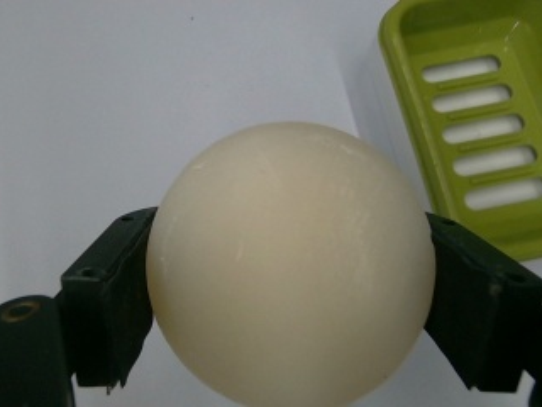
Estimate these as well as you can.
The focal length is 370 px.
The spot at 251,265 appears at a camera distance of 2.6 in.
As far as I can tell, the spot at 136,289 is 2.8 in from the camera.
The spot at 11,246 and the spot at 505,22 sit about 11.0 in from each other.
Of the spot at 478,336 and the spot at 522,138, the camera is closer to the spot at 478,336.
